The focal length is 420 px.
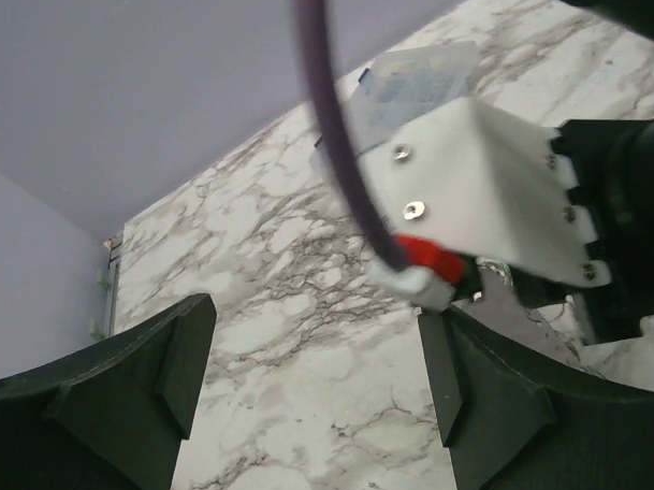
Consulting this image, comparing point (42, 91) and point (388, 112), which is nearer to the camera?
point (388, 112)

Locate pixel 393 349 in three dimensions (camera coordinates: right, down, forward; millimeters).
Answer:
(55, 86, 345)

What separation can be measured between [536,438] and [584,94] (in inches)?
17.70

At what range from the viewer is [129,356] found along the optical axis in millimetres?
92

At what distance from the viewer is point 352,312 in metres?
0.386

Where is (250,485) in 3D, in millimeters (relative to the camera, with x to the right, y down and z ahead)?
(-61, 192, 331)

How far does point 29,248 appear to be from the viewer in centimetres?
58.1

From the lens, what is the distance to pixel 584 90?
415 mm

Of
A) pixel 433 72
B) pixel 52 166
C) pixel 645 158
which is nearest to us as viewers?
pixel 645 158

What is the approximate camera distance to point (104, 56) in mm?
559

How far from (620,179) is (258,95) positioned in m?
0.591

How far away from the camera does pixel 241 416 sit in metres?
0.374

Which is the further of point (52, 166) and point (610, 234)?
point (52, 166)

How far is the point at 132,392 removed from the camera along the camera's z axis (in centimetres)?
9.2

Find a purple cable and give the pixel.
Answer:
(331, 118)

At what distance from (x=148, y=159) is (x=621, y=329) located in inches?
26.55

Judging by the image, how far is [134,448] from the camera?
0.093 m

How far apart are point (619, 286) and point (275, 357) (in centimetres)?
31.2
